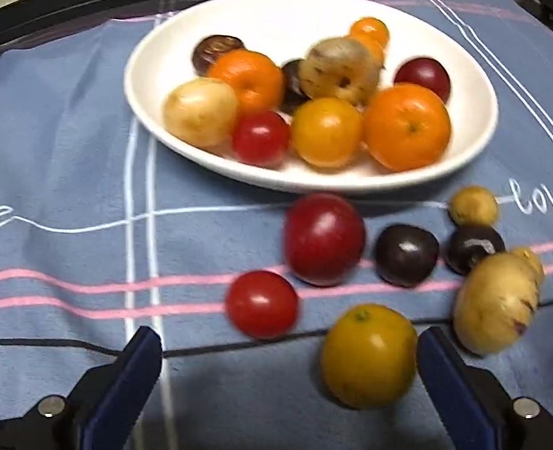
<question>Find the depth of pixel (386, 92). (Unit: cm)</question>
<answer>approximately 17.5cm</answer>
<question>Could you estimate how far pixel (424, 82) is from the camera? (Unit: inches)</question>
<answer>approximately 8.4in</answer>
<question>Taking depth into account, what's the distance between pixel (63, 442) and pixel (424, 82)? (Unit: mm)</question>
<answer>approximately 246mm</answer>
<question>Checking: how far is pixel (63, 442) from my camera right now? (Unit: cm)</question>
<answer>approximately 6.3cm</answer>
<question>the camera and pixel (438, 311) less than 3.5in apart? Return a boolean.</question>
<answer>false</answer>
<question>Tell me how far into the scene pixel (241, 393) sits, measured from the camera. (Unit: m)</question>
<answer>approximately 0.142m</answer>
